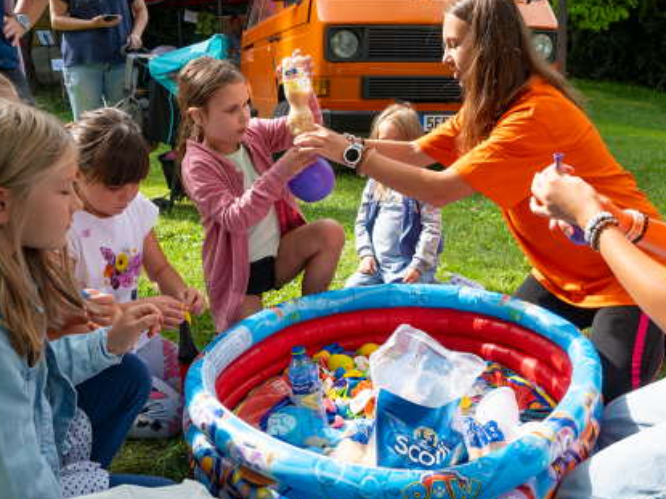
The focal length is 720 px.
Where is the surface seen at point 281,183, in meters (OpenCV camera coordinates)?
(-0.20, -0.26, 2.84)

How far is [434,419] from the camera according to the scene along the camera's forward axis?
208 cm

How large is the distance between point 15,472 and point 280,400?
1436 mm

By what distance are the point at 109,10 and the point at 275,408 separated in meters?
4.27

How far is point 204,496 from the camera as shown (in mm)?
1528

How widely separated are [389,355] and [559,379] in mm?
778

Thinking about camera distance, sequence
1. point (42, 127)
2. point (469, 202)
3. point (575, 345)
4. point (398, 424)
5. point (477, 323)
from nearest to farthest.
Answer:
point (42, 127) < point (398, 424) < point (575, 345) < point (477, 323) < point (469, 202)

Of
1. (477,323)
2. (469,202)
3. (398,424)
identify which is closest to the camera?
(398,424)

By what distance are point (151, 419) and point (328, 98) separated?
397 cm

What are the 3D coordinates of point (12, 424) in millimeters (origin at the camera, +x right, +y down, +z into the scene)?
(-663, 359, 1514)

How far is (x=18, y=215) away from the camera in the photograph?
1637 mm

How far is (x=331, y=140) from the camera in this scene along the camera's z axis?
2773 mm

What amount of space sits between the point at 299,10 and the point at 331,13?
0.65 metres

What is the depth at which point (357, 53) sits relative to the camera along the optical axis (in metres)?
6.05

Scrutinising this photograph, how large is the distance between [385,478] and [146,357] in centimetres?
149

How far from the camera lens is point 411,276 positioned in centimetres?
360

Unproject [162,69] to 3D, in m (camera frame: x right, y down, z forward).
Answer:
(-1.28, -1.36, 5.34)

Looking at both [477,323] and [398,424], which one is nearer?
[398,424]

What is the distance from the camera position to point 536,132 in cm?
267

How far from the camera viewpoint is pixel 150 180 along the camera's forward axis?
7051mm

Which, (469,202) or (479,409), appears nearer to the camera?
(479,409)

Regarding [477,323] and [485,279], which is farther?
[485,279]

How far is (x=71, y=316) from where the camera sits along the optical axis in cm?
214
